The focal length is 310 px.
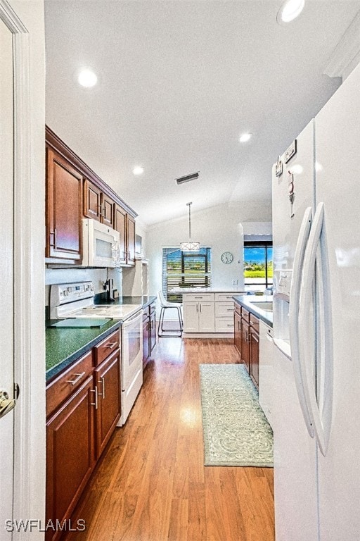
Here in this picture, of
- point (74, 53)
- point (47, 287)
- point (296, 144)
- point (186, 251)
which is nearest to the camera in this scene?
point (296, 144)

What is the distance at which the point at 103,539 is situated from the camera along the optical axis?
4.73ft

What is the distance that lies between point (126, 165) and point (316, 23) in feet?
6.87

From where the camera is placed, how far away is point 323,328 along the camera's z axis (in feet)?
2.75

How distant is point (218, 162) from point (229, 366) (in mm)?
2817

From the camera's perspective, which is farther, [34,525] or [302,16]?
[302,16]

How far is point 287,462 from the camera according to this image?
116 centimetres

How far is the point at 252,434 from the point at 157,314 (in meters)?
5.49

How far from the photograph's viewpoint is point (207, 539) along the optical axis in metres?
1.44

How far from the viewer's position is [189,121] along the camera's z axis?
9.37ft

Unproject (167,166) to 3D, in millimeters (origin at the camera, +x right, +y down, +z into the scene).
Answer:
(-154, -1297, 3867)

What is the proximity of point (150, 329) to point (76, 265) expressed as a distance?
7.08ft

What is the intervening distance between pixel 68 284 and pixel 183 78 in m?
1.88

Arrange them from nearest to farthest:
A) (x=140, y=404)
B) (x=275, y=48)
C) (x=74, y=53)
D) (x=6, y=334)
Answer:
(x=6, y=334)
(x=74, y=53)
(x=275, y=48)
(x=140, y=404)

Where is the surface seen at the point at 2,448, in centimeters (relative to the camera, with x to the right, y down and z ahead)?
(-48, 48, 83)

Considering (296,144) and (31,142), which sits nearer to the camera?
(31,142)

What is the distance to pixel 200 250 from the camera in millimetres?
7840

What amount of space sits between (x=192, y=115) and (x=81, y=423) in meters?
2.54

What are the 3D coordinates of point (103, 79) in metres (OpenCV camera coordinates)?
(-0.48, -1.21, 1.97)

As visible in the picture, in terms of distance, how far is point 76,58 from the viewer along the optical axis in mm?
1731

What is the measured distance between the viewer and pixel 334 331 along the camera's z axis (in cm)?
78

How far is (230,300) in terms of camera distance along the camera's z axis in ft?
19.2
